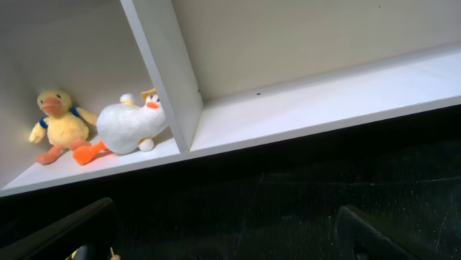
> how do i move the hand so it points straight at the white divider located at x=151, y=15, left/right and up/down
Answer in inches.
left: 4.0, up: 2.5
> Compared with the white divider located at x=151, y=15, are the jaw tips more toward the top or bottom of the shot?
Bottom
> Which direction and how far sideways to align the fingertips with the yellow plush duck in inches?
left: 11.5
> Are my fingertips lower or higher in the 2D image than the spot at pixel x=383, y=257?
Higher
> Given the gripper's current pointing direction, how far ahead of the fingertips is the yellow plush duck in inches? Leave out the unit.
11.3
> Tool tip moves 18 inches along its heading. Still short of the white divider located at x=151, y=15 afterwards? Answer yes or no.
No
